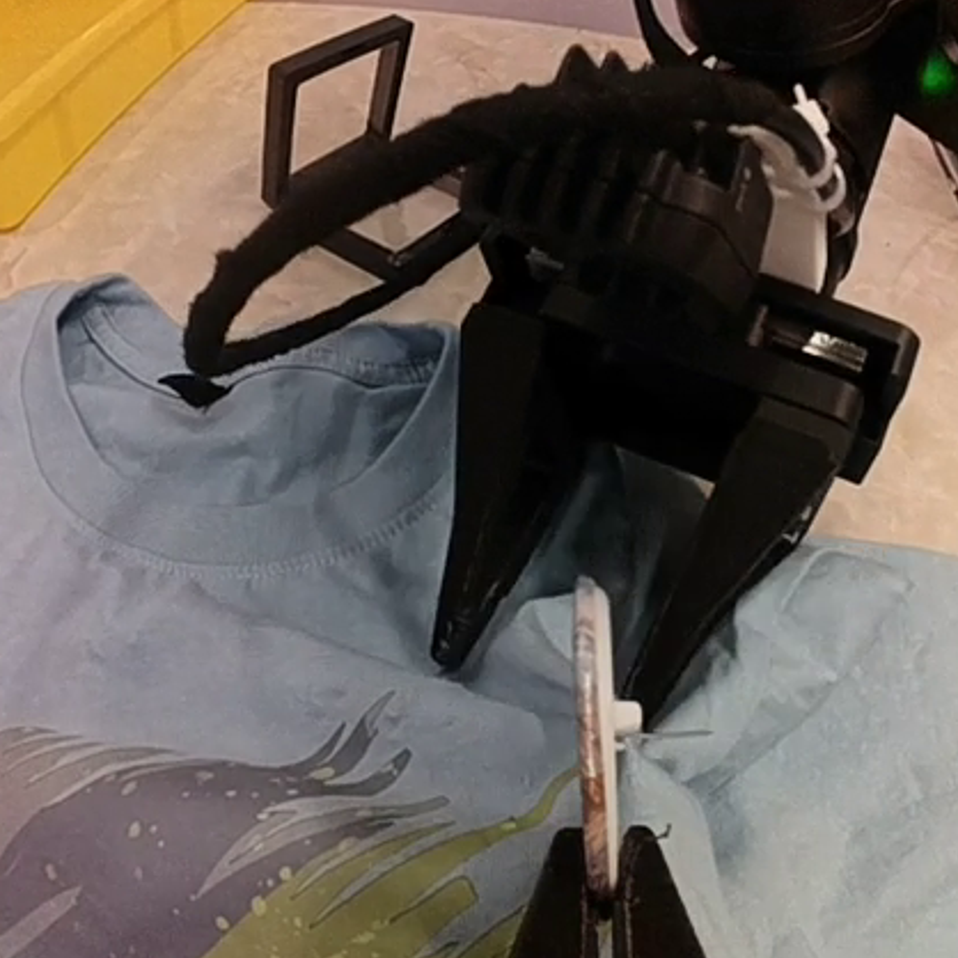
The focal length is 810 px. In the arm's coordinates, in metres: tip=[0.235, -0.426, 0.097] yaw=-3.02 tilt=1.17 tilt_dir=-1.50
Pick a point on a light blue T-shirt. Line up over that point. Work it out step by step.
Light blue T-shirt: at (173, 764)
Spot straight below the gripper: (556, 933)
Error right in the image ≈ -0.093 m
Error up in the image ≈ 0.031 m
Image right, in the arm's axes = (cos(yaw), sin(yaw)) = (cos(-3.02), sin(-3.02)) = (-0.993, -0.121)
Image up, in the arm's axes = (-sin(yaw), cos(yaw)) = (0.121, -0.993)
Move = error right × image right + error up × image up = -0.093 × (-0.993, -0.121) + 0.031 × (0.121, -0.993) = (0.096, -0.020) m
Target = tip + move = (0.235, -0.426) + (0.096, -0.020) = (0.331, -0.446) m
Length of the move = √(0.096² + (-0.020)²) = 0.098 m
Lined up already (within 0.02 m)? 0.098 ≥ 0.02, so no
